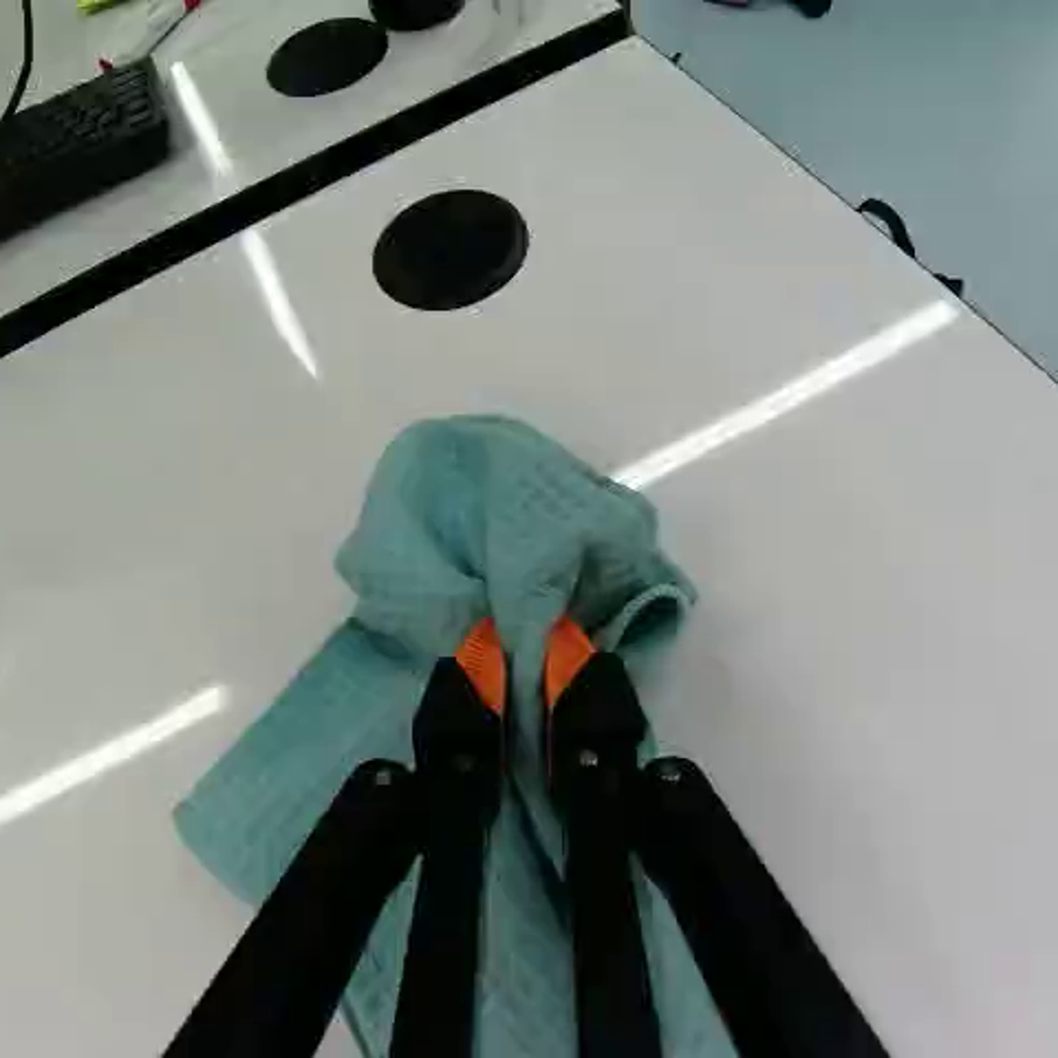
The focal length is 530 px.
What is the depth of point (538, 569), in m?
0.140
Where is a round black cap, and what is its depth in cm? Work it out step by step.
Position in the image: (448, 252)
Opposite edges: (373, 250), (527, 250)
Size in the image = 527 - 373 = 154 px
True size ≈ 9.1 cm
Distance from the camera = focal length · true size / size in the image = 530 · 9.1 / 154 = 31.3 cm
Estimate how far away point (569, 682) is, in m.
0.124
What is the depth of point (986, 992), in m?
0.159
